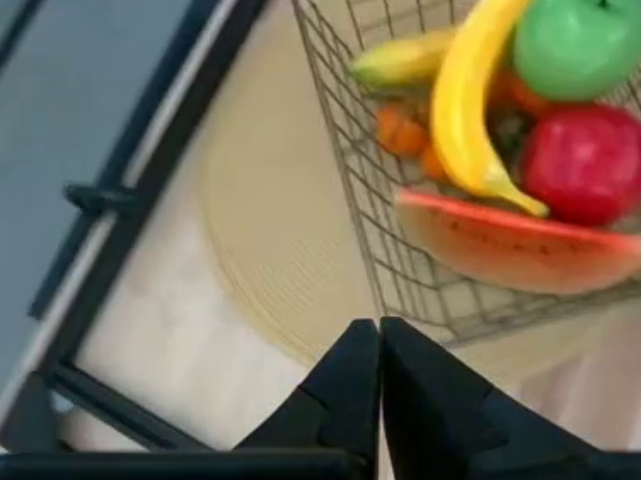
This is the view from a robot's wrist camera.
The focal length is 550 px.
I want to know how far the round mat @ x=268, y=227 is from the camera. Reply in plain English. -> About 17.7 inches.
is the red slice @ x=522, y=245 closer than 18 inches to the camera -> yes
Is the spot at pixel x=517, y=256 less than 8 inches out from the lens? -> no
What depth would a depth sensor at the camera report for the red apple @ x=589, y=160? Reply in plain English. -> That's 13.2 inches.
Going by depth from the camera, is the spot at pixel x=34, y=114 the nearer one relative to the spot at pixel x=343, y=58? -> no
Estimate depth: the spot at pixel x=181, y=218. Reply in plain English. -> Maybe 18.6 inches.
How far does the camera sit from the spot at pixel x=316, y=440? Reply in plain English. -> It's 2.4 inches away.
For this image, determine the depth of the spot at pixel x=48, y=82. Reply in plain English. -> The camera is 65.7 inches from the spot at pixel x=48, y=82.
